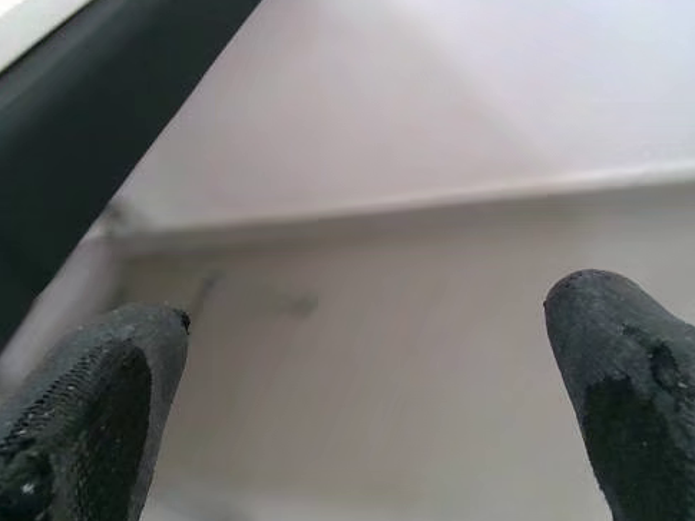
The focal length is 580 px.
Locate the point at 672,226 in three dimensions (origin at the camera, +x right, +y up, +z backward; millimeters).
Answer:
(528, 55, -966)

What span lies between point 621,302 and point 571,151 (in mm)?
991

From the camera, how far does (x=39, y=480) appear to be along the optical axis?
0.193 ft

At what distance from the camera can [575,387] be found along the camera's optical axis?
0.091 m

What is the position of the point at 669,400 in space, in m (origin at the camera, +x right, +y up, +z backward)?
(0.037, -0.016, -0.068)

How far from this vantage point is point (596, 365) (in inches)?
3.31

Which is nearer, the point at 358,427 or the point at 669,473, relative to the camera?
the point at 669,473

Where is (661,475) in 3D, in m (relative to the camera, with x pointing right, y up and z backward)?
(0.037, -0.025, -0.070)

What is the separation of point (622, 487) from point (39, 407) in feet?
0.240

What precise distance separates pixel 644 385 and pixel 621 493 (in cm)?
1.6

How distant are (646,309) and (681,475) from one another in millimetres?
23

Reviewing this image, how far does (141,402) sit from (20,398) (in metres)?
0.017

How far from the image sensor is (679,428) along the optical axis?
67 millimetres

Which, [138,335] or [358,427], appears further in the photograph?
[358,427]

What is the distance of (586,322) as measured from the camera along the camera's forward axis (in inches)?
3.46

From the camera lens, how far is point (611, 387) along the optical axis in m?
0.080

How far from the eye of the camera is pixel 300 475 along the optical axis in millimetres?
883

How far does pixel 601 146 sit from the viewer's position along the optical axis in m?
0.978

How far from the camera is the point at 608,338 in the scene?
0.082 meters

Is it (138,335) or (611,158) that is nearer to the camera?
(138,335)
